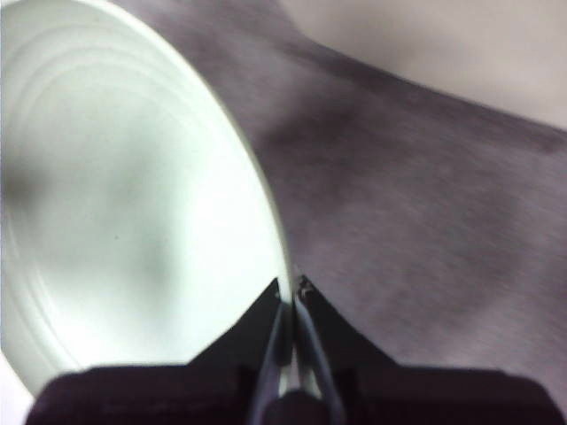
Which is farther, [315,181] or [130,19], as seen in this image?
[315,181]

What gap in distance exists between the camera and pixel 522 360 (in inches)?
8.37

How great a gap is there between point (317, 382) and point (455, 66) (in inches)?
7.03

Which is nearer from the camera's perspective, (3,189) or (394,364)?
(394,364)

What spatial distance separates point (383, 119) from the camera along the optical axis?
0.876 feet

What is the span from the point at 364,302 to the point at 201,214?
0.446 ft

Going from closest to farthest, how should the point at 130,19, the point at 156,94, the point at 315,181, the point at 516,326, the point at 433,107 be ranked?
the point at 130,19
the point at 156,94
the point at 516,326
the point at 433,107
the point at 315,181

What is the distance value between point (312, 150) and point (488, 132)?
4.43 inches

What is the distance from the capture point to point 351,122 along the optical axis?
0.908 feet

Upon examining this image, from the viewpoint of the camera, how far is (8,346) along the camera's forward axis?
18.6 cm

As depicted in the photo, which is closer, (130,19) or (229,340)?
(229,340)

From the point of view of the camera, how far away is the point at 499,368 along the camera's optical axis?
21.4 centimetres

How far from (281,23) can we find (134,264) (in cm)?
23.6

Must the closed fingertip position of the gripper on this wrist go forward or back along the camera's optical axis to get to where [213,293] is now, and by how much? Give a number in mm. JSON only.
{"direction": "forward", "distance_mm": 22}

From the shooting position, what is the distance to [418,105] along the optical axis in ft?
0.853

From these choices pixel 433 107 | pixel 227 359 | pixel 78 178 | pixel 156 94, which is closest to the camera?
pixel 227 359

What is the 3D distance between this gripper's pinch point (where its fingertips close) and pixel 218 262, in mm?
34

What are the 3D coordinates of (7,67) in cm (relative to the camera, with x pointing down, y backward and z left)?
(-5.8, -16.1, 11.4)

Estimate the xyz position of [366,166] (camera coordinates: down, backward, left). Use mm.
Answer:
(-29, -265, -50)

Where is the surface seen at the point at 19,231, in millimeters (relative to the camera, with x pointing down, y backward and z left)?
(10, -194, 131)

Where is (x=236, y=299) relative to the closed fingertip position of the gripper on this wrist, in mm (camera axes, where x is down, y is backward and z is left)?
(7, -15, 20)

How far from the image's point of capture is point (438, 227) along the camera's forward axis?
0.781 ft

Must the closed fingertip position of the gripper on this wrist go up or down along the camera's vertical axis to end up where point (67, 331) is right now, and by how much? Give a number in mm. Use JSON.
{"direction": "down", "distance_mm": 31}

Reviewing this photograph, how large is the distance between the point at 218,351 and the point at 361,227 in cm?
18.6

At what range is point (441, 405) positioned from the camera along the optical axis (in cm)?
5.4

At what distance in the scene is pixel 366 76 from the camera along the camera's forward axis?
0.280 metres

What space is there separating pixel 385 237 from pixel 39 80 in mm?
197
